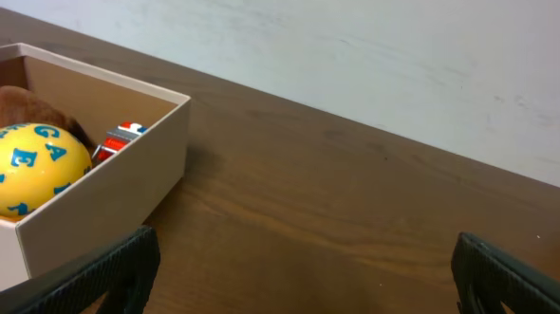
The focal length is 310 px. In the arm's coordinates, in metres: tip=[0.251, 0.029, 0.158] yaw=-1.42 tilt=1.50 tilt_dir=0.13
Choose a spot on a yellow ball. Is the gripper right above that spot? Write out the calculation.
Yellow ball: pixel (45, 158)
Going straight down, the gripper lands: below the image
Gap right in the image ≈ -0.153 m
Gap up in the image ≈ 0.097 m
Image right, in the arm's axes = (cos(yaw), sin(yaw)) = (cos(-1.42), sin(-1.42)) = (0.150, -0.989)
Image up, in the arm's axes = (-sin(yaw), cos(yaw)) = (0.989, 0.150)
Move = gap right × image right + gap up × image up = -0.153 × (0.150, -0.989) + 0.097 × (0.989, 0.150) = (0.073, 0.166) m
Target = tip + move = (0.251, 0.029) + (0.073, 0.166) = (0.324, 0.195) m
Length of the move = √(0.073² + 0.166²) = 0.181 m
Lined up (within 0.02 m)? 0.181 ≥ 0.02, so no
